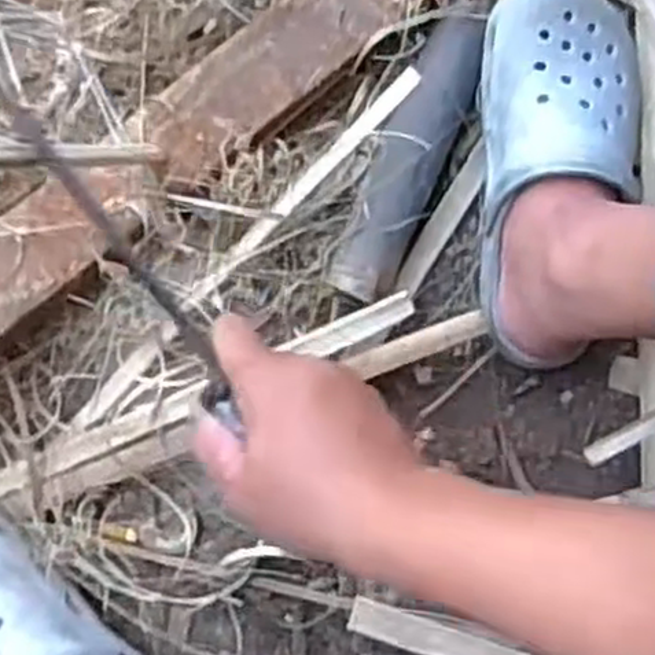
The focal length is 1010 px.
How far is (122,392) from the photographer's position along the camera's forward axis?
739 millimetres

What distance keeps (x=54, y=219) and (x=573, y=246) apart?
35.4 centimetres

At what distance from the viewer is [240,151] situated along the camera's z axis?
69.9cm

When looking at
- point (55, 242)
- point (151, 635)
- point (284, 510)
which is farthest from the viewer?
point (151, 635)

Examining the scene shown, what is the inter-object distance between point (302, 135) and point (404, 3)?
4.75 inches

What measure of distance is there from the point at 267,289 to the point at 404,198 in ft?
0.390

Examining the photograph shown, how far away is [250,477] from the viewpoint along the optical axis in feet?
1.550

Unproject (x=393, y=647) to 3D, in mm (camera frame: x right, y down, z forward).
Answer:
(48, 230, 765)

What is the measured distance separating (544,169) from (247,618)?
0.392 metres

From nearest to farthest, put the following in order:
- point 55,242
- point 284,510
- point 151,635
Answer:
point 284,510 < point 55,242 < point 151,635

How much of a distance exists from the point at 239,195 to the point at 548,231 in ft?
0.710

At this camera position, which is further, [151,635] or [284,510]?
[151,635]

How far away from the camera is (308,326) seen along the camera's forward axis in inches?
29.58

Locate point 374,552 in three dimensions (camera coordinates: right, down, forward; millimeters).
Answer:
(20, 94, 440)

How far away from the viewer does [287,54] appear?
704mm

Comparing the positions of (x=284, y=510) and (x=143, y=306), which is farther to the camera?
(x=143, y=306)

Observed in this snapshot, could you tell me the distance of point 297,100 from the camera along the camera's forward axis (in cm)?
70.2

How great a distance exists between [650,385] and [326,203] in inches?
10.52

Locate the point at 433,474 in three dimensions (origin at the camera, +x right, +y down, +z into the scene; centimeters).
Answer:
(4.6, 6.2, 44.4)

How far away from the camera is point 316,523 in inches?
17.78

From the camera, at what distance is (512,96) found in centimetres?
67.6

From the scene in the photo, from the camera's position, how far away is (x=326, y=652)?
773 mm
